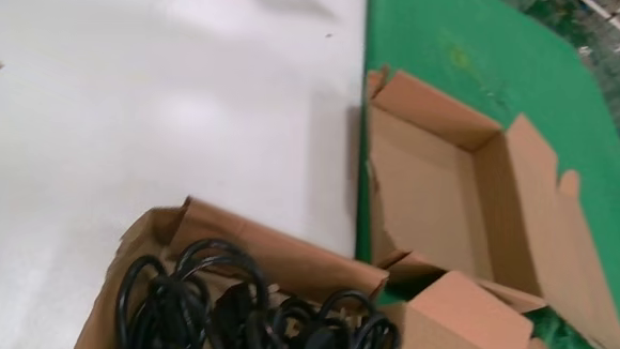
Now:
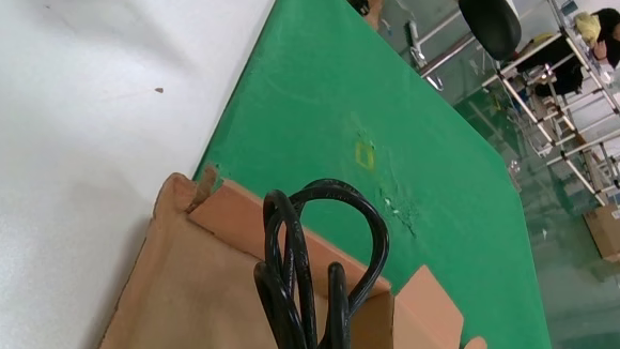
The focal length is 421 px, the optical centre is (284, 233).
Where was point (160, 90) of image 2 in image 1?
[329, 35]
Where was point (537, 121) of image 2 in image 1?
[609, 16]
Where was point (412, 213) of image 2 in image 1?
[502, 94]
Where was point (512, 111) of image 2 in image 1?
[579, 13]
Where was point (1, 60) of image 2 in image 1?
[258, 33]
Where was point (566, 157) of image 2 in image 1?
out of view
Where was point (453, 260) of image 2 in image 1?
[541, 125]
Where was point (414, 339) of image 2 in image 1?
[524, 161]
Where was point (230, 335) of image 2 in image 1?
[412, 164]
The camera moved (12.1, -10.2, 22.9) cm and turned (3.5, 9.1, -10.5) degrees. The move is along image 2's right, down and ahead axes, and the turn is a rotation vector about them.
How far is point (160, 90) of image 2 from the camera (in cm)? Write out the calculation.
In image 1: (329, 35)
Lens distortion: small
With the camera's turn undone = (329, 35) rotated by (-3.5, -9.1, 10.5) degrees = (294, 72)
Disparity in x = 294 − 160 = 134 px
Pixels from centre = 294 − 284 = 10 px
Depth = (focal length × move right − pixels from centre × move ahead) ÷ disparity = (421 × 12.1 − 10 × 22.9) ÷ 134 = (5094.1 − 229) ÷ 134 = 4865.1 ÷ 134 = 36.3 cm
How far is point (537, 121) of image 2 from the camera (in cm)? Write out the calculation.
In image 1: (609, 16)
Lens distortion: small
With the camera's turn undone = (609, 16) rotated by (-3.5, -9.1, 10.5) degrees = (534, 116)
Disparity in y = 116 − 121 = -5 px, too small to triangulate
Estimated depth ≈ 421.3 cm
